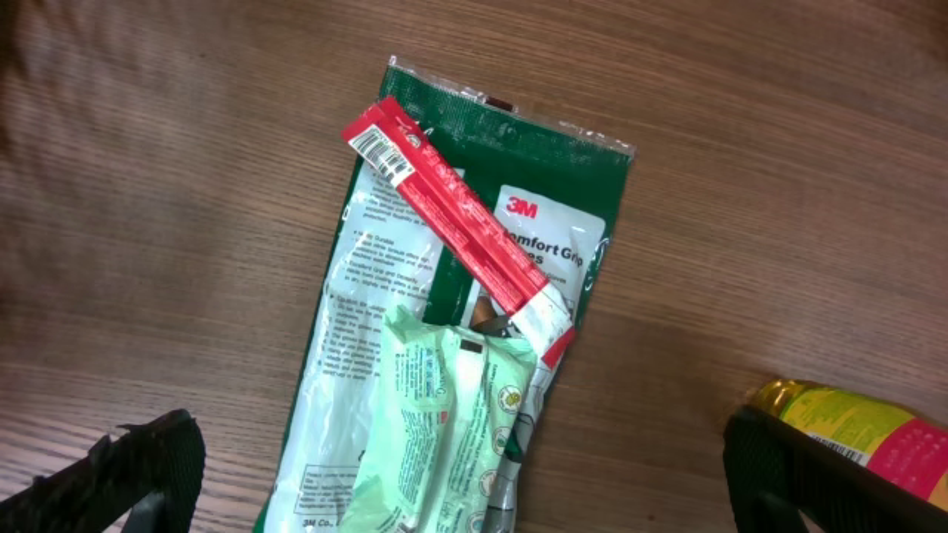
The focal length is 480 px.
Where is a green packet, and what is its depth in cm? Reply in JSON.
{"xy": [455, 372], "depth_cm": 21.9}
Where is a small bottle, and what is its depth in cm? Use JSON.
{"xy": [883, 437], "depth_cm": 21.2}
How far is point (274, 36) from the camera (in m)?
0.25
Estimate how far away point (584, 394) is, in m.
0.27
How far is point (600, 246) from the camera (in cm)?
26.1
